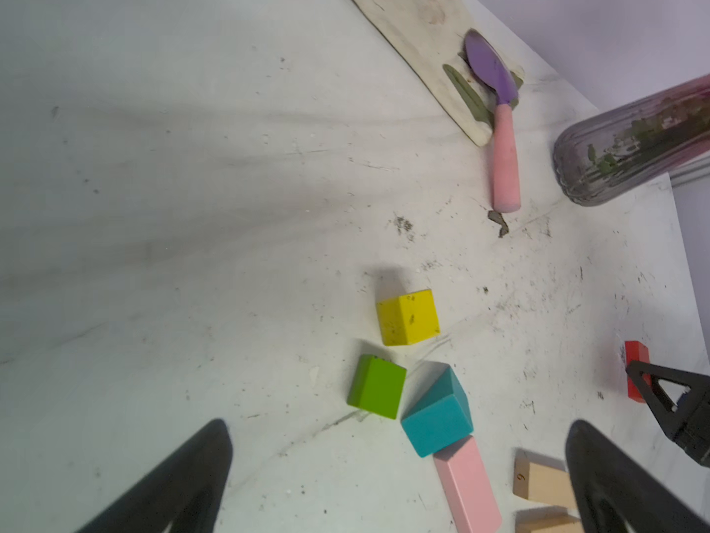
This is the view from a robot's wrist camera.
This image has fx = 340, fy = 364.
Q: Suppose a robot labels objects in order along a horizontal pass, and the cube at (408, 323) gets an earlier label than the red block at (636, 351). Did it start at the right or left?
A: left
Q: In image pixel coordinates, with x growing rightward, does the red block at (636, 351) have a larger x value than the cube at (408, 323)?
A: yes
Q: Suppose the image is a map with north at the top. Is the teal block at (438, 422) north of the cube at (408, 323)?
A: no
Q: A laser rangefinder at the camera fires one pulse that strikes both the red block at (636, 351) and the teal block at (438, 422). Does the reflection off the red block at (636, 351) come back later?
A: yes
Q: Compared with the teal block at (438, 422), does the cube at (408, 323) have more room between it and the photo's bottom edge?
A: yes
